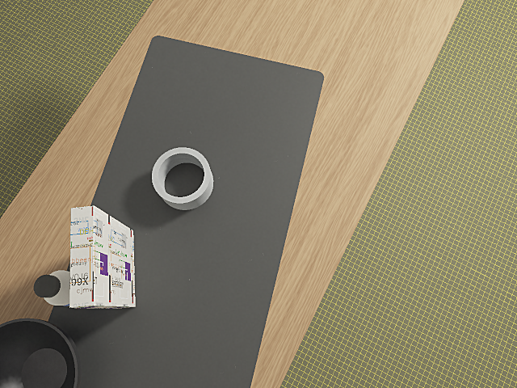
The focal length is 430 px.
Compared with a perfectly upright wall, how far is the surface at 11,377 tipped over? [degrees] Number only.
47
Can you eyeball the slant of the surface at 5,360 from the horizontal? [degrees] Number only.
49
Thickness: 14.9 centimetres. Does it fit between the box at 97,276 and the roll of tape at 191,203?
No
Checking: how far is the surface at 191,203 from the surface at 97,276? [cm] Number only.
20.7
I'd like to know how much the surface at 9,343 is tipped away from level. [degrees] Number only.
55
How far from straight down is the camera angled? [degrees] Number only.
15
